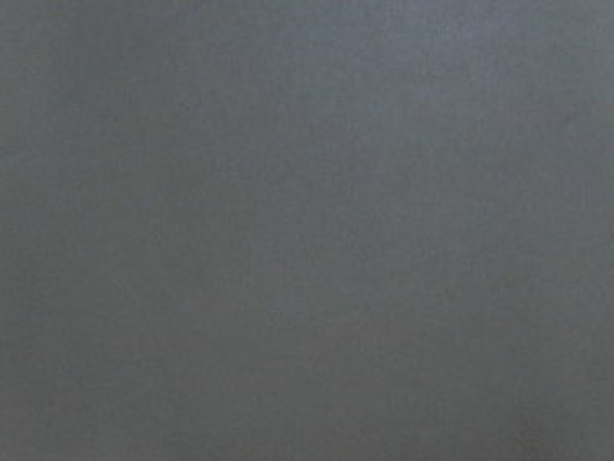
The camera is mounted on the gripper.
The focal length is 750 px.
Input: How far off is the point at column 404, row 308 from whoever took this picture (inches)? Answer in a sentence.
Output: In this image, the depth of the point at column 404, row 308 is roughly 9.2 inches.
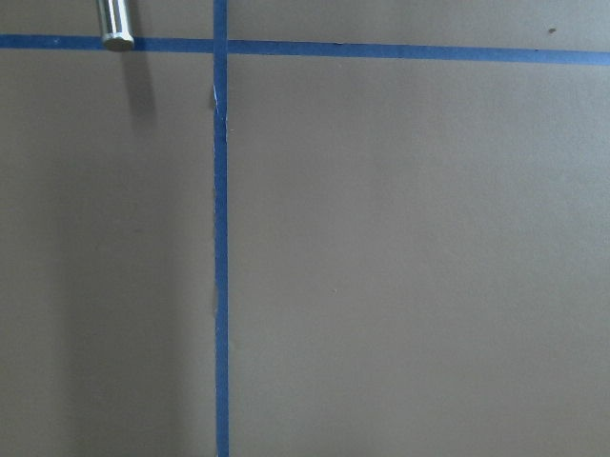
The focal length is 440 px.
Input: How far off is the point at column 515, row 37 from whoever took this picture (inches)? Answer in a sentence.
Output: In this image, the depth of the point at column 515, row 37 is roughly 13.5 inches.
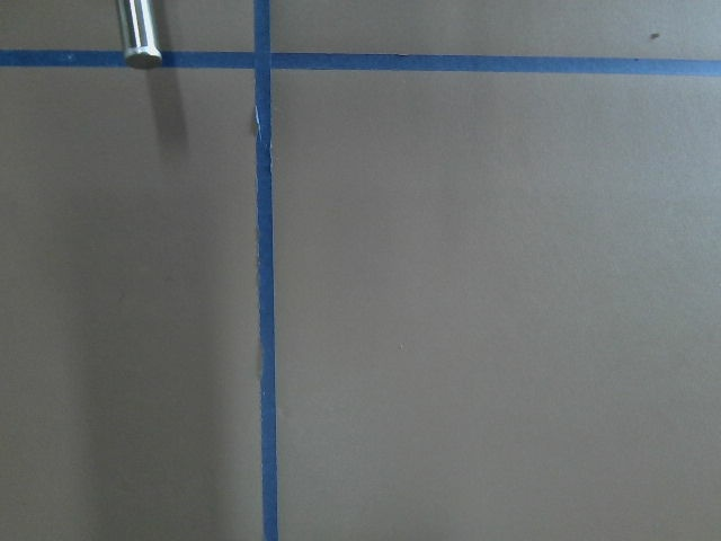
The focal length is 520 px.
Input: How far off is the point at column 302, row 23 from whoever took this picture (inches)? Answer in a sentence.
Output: In this image, the depth of the point at column 302, row 23 is roughly 12.9 inches.
